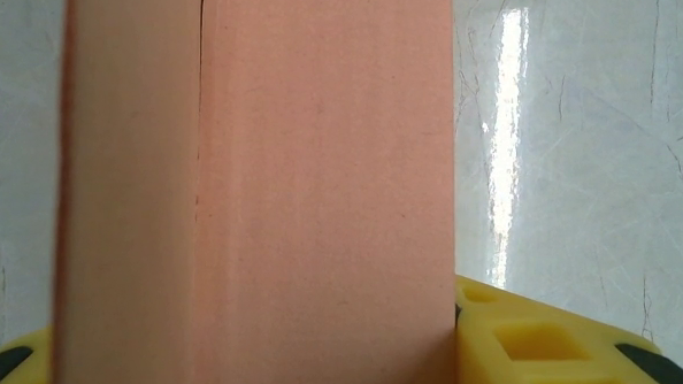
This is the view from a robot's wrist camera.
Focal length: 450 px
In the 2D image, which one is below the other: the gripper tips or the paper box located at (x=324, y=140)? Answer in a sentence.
The gripper tips appear below the paper box located at (x=324, y=140) in the 2D image.

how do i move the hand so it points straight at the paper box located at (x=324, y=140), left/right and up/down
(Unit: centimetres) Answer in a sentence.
The gripper is lined up with the paper box located at (x=324, y=140) once it moves 0.0 cm to the right and 4.1 cm up.

